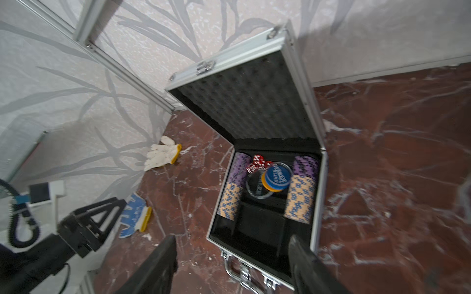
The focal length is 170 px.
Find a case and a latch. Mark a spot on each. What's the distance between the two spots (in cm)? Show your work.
Case: pixel (247, 91), depth ≈ 23.9 cm
Latch: pixel (205, 66), depth ≈ 20.3 cm
Offset in the image plane ≈ 5.8 cm
Depth offset = 23.9 − 20.3 = 3.6 cm
Total distance = √(offset in the image plane² + depth offset²) = √(5.8² + 3.6²) = 6.8 cm
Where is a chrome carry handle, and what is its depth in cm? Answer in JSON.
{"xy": [242, 278], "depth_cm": 29.2}
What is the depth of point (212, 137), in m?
0.540
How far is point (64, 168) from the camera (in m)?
0.590
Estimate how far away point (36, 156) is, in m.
0.540
